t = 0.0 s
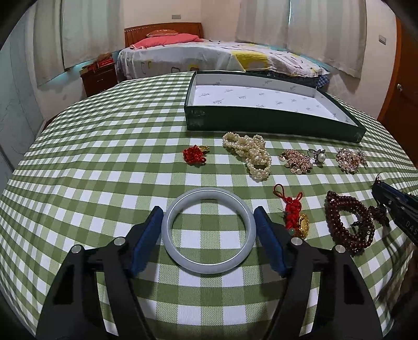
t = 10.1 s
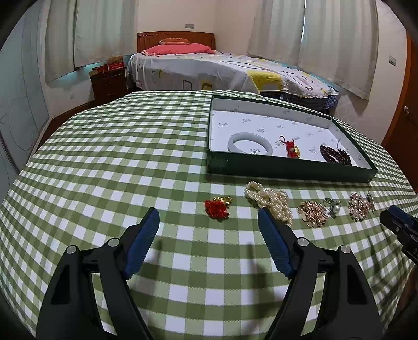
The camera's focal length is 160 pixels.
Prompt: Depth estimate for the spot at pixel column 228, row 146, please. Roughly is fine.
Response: Looking through the camera, the spot at pixel column 228, row 146 is about 23cm away.

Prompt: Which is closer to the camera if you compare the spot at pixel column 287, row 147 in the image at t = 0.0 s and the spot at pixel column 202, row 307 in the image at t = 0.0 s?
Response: Of the spot at pixel column 287, row 147 in the image at t = 0.0 s and the spot at pixel column 202, row 307 in the image at t = 0.0 s, the camera is closer to the spot at pixel column 202, row 307 in the image at t = 0.0 s.

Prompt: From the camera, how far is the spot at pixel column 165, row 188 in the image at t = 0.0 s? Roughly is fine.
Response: Relative to the camera, the spot at pixel column 165, row 188 in the image at t = 0.0 s sits at a depth of 14cm.

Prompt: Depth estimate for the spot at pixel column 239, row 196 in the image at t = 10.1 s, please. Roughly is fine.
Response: The z-distance from the camera to the spot at pixel column 239, row 196 in the image at t = 10.1 s is 17cm.

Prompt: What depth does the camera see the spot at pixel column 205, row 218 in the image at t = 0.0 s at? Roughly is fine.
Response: Looking through the camera, the spot at pixel column 205, row 218 in the image at t = 0.0 s is about 12cm away.

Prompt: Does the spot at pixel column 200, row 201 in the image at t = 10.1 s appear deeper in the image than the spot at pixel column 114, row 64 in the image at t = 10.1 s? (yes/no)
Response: No

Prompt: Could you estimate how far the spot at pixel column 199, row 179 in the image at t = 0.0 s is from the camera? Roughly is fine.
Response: The camera's distance to the spot at pixel column 199, row 179 in the image at t = 0.0 s comes out to 15cm.

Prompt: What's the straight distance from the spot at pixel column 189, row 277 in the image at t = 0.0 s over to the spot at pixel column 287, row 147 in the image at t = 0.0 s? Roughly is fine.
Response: Taking depth into account, the spot at pixel column 189, row 277 in the image at t = 0.0 s and the spot at pixel column 287, row 147 in the image at t = 0.0 s are 18cm apart.

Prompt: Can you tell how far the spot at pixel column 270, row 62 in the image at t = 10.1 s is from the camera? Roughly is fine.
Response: The image puts the spot at pixel column 270, row 62 in the image at t = 10.1 s at a depth of 145cm.

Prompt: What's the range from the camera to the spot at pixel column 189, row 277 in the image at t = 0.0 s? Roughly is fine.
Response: The image puts the spot at pixel column 189, row 277 in the image at t = 0.0 s at a depth of 9cm.

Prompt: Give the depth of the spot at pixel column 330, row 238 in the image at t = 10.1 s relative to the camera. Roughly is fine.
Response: Measured from the camera, the spot at pixel column 330, row 238 in the image at t = 10.1 s is 13cm away.

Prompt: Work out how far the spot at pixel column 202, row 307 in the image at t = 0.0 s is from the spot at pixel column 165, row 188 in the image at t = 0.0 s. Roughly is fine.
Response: In the real scene, the spot at pixel column 202, row 307 in the image at t = 0.0 s and the spot at pixel column 165, row 188 in the image at t = 0.0 s are separated by 10cm, point to point.

